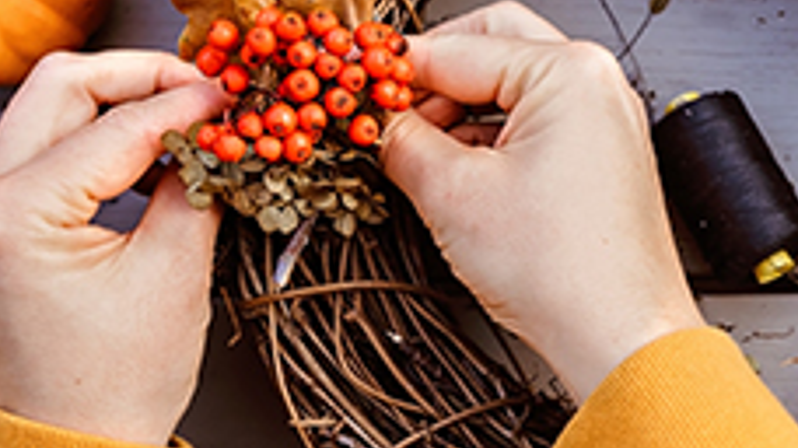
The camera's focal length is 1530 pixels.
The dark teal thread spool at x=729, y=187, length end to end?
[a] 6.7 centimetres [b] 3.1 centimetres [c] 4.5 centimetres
a

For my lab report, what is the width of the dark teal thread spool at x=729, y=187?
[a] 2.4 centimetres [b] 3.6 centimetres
b

